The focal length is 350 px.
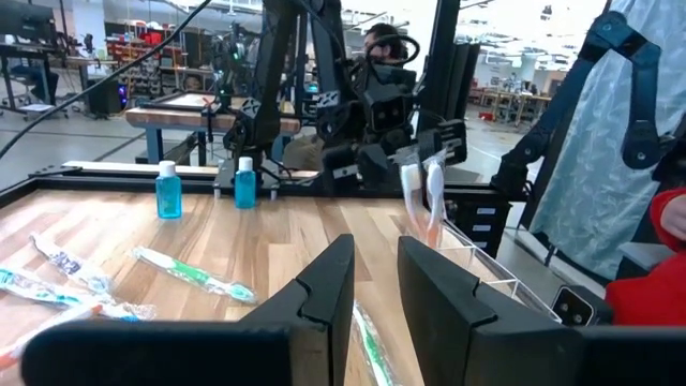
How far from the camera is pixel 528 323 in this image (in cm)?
5.7

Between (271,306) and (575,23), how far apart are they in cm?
504.9

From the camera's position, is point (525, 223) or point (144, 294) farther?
point (525, 223)

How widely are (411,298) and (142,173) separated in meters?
0.777

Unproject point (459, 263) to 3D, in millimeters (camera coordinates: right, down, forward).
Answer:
(170, 101, 519)

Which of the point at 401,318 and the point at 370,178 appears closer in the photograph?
the point at 401,318

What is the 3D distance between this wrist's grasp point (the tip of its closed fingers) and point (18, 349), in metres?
0.355

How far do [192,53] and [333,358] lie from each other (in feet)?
13.612

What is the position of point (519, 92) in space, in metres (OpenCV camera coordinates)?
(2.129, -1.267, 4.229)

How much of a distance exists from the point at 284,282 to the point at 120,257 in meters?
0.217

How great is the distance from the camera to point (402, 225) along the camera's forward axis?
0.638 metres

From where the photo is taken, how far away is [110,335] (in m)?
0.035

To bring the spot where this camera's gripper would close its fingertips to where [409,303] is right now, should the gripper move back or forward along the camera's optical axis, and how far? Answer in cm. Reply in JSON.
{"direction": "back", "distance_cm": 1.8}

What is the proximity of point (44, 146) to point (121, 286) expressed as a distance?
4022 millimetres

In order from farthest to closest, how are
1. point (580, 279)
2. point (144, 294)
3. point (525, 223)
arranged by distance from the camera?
point (525, 223) → point (580, 279) → point (144, 294)

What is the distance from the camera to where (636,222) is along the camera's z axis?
1829 millimetres

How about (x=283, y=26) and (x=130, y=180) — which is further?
(x=130, y=180)

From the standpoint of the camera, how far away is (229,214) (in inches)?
23.80

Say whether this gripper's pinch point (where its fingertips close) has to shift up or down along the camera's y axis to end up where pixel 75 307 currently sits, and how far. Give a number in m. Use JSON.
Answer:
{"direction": "down", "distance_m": 0.090}

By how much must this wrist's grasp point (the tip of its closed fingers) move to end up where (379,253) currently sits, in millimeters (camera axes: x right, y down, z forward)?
(42, 68, 417)

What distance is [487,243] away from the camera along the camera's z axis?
0.846 meters

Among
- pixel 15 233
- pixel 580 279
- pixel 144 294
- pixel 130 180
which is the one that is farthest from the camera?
pixel 580 279

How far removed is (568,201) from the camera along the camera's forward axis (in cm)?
230.2

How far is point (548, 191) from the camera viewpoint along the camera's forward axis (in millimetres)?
2502

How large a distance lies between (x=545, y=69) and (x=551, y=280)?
3.038 metres

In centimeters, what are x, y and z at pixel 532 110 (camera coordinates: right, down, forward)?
(231.0, -105.3, 426.9)

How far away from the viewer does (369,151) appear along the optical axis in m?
0.424
